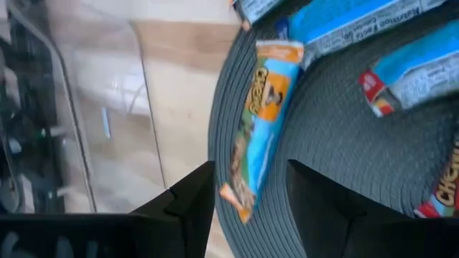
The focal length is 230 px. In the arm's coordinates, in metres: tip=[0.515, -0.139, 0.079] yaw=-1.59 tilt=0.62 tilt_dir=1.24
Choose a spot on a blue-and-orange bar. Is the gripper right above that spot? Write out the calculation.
Blue-and-orange bar: at (259, 129)
Where the gripper would land: (302, 143)
Error right in the image ≈ -0.020 m
Error up in the image ≈ 0.012 m
Image right, in the arm's axes = (cos(yaw), sin(yaw)) = (cos(-1.59), sin(-1.59)) = (-0.019, -1.000)
Image up, in the arm's axes = (-sin(yaw), cos(yaw)) = (1.000, -0.019)
Move = error right · image right + error up · image up = -0.020 · (-0.019, -1.000) + 0.012 · (1.000, -0.019) = (0.012, 0.020) m
Target = tip + move = (0.515, -0.139) + (0.012, 0.020) = (0.527, -0.119) m
Distance to move = √(0.012² + 0.020²) = 0.023 m
Lined up (within 0.02 m)? 0.023 ≥ 0.02, so no
